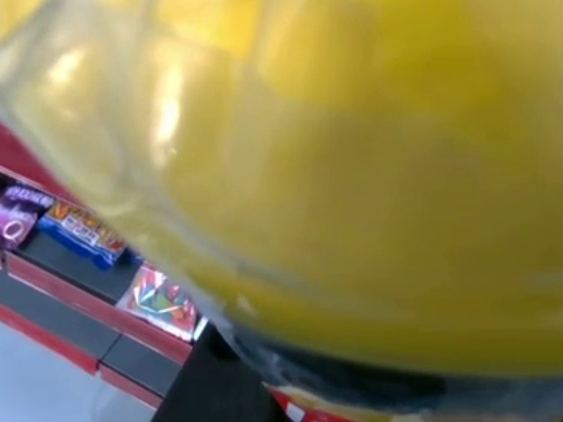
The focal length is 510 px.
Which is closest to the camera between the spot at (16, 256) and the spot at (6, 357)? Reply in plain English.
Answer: From the camera's viewpoint, the closer of the spot at (16, 256) and the spot at (6, 357) is the spot at (16, 256).
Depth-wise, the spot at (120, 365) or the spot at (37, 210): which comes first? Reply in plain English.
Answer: Between the spot at (120, 365) and the spot at (37, 210), the one that comes first in depth is the spot at (37, 210).
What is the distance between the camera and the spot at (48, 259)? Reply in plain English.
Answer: Looking through the camera, the spot at (48, 259) is about 83.3 centimetres away.
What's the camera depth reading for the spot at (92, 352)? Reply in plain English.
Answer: The spot at (92, 352) has a depth from the camera of 117.9 centimetres.
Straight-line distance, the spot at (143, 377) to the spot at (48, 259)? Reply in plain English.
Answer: The actual distance between the spot at (143, 377) and the spot at (48, 259) is close to 41.9 centimetres.
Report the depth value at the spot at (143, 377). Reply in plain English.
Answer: The camera sees the spot at (143, 377) at a depth of 113.5 centimetres.
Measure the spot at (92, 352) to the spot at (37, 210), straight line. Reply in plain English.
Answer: Going straight from the spot at (92, 352) to the spot at (37, 210) covers 43.3 centimetres.
